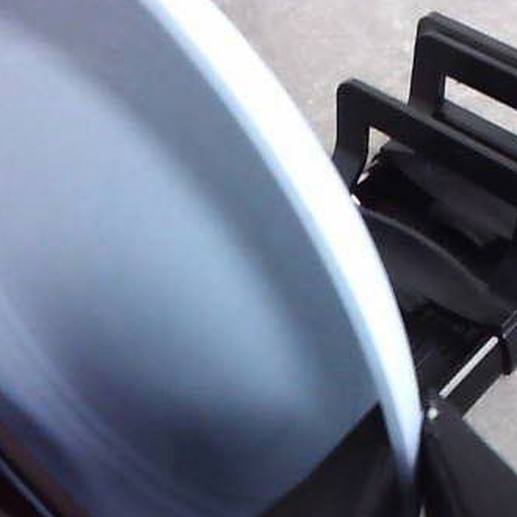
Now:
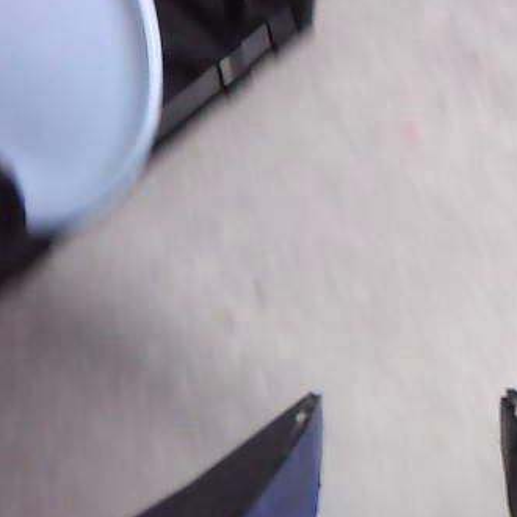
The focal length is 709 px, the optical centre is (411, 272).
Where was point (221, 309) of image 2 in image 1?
out of view
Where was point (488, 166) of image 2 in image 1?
out of view
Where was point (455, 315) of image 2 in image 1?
out of view
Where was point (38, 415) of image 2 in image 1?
out of view
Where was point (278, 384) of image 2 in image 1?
out of view
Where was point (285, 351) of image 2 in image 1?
out of view
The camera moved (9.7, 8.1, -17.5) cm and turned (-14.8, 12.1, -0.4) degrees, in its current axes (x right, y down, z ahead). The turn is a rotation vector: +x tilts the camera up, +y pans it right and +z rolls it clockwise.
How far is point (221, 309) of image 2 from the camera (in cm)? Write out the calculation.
Match in image 1: out of view, so can't triangulate
Depth ≈ 40.1 cm
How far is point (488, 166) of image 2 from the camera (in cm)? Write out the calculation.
Match in image 1: out of view, so can't triangulate
Depth ≈ 48.5 cm
